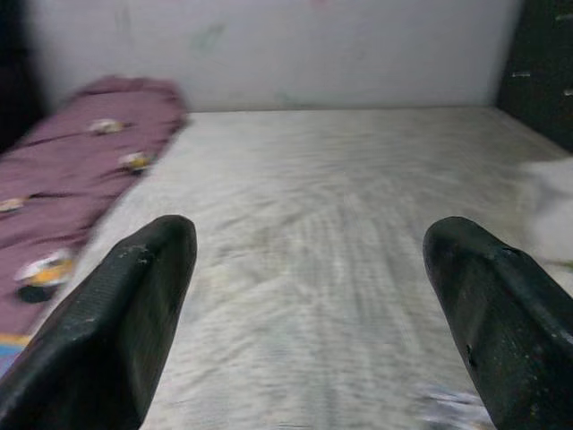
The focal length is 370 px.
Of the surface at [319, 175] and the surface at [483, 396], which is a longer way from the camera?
The farther one is the surface at [319, 175].
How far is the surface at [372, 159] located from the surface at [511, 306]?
Roughly 1.000 metres.
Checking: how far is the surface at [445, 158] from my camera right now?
Close to 1.025 metres.
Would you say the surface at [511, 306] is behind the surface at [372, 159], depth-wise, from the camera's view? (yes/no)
no
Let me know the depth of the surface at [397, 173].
Maybe 0.955 metres.
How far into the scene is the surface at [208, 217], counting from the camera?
I'd say 0.811 metres.
